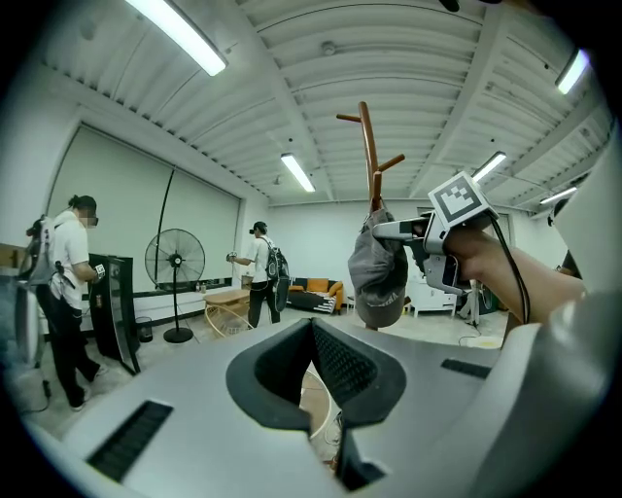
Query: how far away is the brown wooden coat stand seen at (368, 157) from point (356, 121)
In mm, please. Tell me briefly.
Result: The distance separating point (356, 121) and the brown wooden coat stand seen at (368, 157) is roughly 228mm.
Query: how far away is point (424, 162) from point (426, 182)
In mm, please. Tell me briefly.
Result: The distance separating point (426, 182) and point (424, 162) is roughly 823mm.
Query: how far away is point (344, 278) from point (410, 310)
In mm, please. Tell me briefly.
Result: The distance separating point (410, 310) and point (344, 278) is roughly 2146mm.
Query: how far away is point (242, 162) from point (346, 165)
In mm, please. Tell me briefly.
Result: The distance separating point (346, 165) and point (242, 162) is roughly 2354mm.
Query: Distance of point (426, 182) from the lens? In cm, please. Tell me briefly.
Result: The estimated depth of point (426, 182) from the camera is 306.6cm.
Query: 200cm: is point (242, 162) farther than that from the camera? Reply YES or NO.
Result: YES
